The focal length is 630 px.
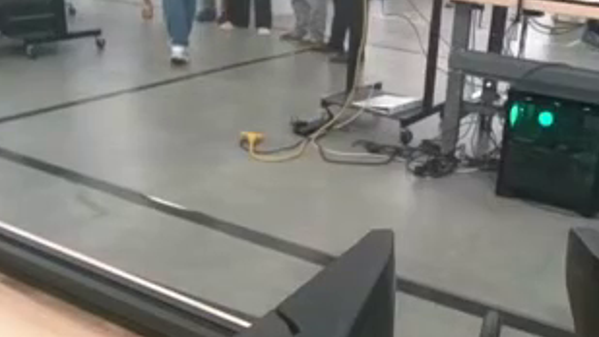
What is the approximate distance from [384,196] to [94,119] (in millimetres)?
1641

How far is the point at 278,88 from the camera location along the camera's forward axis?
4016 millimetres

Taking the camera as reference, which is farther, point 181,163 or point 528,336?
point 181,163

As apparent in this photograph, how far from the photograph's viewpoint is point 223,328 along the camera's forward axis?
387 mm

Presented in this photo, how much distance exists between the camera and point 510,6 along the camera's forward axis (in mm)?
2461

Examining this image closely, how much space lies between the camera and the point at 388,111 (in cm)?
317.5

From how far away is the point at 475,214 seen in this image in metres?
2.415

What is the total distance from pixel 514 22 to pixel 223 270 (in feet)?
5.290

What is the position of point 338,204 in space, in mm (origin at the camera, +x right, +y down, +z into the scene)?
(159, 139, 2507)

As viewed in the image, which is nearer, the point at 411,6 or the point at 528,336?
the point at 528,336

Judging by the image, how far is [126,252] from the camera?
217.8 centimetres

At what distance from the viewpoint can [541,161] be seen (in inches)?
95.52

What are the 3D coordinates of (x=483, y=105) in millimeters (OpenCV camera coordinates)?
(835, -286, 2773)

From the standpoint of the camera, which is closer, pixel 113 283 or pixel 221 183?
pixel 113 283

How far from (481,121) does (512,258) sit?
3.088 feet

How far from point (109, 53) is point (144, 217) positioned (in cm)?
254.4

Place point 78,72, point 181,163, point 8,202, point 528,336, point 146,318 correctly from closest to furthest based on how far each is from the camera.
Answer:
point 146,318, point 528,336, point 8,202, point 181,163, point 78,72

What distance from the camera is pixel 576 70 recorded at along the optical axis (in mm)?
2360

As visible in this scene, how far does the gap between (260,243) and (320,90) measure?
6.371ft

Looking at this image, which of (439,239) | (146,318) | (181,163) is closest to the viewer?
(146,318)

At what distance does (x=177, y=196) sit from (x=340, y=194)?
0.626 metres

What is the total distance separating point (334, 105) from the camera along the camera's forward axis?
3.444m

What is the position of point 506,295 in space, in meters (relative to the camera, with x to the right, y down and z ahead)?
(0.636, 0.393, 1.879)
